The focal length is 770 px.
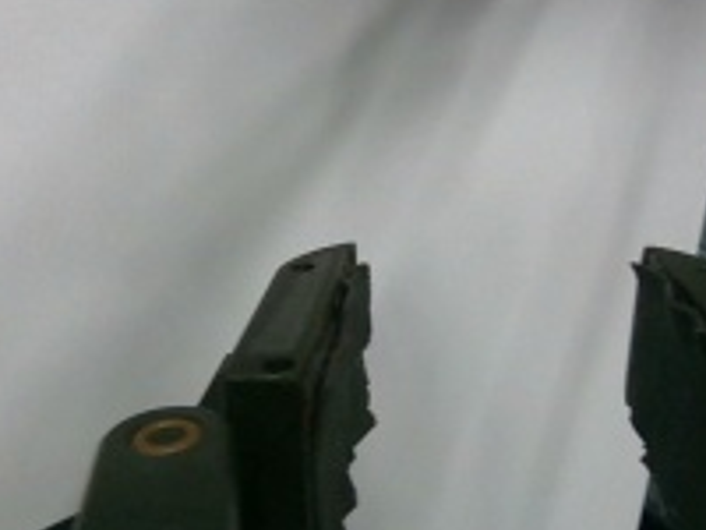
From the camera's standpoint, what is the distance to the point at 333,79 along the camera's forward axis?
0.220 metres

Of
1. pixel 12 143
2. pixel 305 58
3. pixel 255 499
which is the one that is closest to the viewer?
pixel 255 499

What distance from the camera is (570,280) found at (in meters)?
0.202

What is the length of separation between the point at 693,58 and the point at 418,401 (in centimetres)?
14.9

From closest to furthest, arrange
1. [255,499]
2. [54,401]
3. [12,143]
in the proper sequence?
[255,499] < [54,401] < [12,143]

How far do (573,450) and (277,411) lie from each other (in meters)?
0.127

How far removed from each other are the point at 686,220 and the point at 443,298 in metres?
0.079

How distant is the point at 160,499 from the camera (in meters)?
0.065

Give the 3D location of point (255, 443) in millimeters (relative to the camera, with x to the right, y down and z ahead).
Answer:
(-9, 18, 76)

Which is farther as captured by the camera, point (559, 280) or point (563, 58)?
point (563, 58)

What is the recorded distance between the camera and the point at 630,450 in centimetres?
18.4

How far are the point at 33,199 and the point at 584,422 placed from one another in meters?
0.146

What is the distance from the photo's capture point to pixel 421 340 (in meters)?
0.190

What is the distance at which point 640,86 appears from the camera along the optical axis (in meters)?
0.232

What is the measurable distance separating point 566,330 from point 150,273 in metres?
0.105

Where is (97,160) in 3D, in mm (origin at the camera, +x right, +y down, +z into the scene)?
(-64, -26, 202)

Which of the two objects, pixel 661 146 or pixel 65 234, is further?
pixel 661 146

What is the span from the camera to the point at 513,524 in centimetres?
17.4

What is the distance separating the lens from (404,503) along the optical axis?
174 mm

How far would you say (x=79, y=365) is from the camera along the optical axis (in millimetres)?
180

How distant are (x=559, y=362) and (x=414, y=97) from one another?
8.6cm

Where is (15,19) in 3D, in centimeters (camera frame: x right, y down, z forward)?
(-9.0, -6.6, 21.7)

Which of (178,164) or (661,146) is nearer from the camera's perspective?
(178,164)
